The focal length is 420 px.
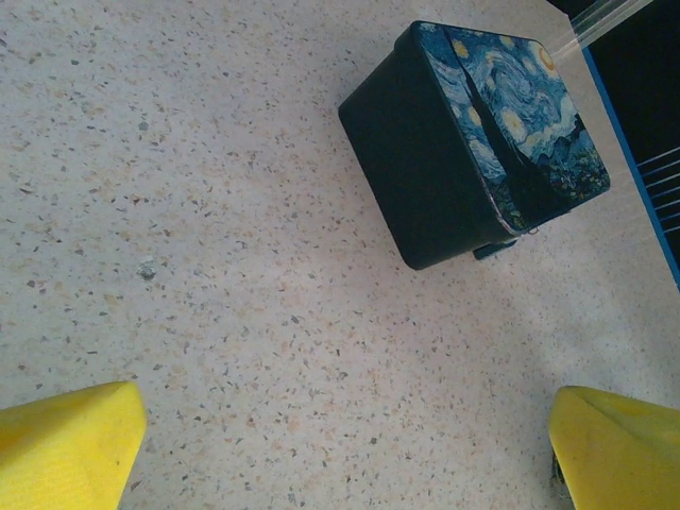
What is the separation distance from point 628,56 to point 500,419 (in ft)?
2.210

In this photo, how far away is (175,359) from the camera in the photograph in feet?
0.560

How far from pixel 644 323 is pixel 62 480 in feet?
1.763

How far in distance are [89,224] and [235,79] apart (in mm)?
119

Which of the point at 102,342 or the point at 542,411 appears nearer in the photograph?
the point at 102,342

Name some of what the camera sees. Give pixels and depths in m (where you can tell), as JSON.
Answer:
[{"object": "tin", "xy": [477, 137], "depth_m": 0.219}, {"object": "padlock", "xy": [492, 251]}]

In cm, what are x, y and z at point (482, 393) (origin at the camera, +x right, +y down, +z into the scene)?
(9.3, 9.1, 26.8)

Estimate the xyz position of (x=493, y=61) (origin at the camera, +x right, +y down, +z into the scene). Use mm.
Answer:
(97, -123, 260)

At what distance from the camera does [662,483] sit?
62 mm

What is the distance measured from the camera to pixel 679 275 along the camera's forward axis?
0.586 meters

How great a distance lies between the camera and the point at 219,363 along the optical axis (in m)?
0.180

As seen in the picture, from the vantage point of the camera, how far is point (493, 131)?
23.1cm

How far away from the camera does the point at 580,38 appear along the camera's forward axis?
2.227 feet

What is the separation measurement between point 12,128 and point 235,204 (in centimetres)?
9.4

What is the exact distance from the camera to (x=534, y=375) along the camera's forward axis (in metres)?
0.306

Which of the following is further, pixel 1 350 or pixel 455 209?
pixel 455 209

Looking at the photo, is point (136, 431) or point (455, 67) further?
point (455, 67)

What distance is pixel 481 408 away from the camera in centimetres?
26.3
